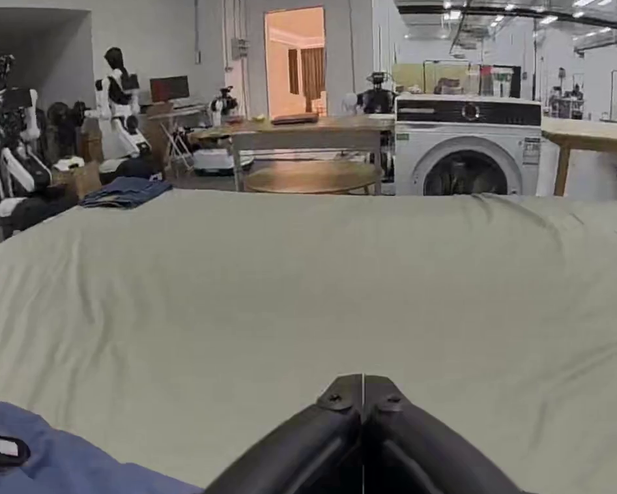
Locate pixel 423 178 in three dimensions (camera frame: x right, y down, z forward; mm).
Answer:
(454, -268, 1396)

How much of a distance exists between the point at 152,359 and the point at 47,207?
8.872 ft

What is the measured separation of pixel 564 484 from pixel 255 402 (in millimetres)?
323

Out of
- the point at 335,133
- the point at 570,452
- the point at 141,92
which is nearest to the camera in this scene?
the point at 570,452

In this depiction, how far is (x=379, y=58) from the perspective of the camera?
597.9 centimetres

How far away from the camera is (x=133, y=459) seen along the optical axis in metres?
0.314

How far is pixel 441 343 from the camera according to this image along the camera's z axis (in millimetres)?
444

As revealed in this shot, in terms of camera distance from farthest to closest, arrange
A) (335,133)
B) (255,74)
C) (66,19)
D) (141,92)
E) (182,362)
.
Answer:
(255,74) > (141,92) > (66,19) > (335,133) > (182,362)

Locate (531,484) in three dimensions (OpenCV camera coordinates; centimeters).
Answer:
(18.6, 21.7, 24.3)

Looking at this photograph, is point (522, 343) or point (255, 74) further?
point (255, 74)

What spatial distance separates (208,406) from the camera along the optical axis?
0.384m

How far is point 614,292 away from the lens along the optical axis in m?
0.462

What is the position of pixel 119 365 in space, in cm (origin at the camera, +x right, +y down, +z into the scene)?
(-25.5, 16.0, 44.5)

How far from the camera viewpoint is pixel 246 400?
1.284ft

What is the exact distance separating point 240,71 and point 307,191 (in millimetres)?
5235

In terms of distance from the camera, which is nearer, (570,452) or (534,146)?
(570,452)

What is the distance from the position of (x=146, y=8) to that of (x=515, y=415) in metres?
6.381

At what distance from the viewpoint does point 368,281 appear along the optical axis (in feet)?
1.992

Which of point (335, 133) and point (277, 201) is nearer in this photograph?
point (277, 201)

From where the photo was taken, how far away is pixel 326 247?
2.460 feet

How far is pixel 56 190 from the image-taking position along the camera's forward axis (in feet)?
8.562

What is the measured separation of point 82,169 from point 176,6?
13.202ft

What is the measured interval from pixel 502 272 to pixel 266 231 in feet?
1.707
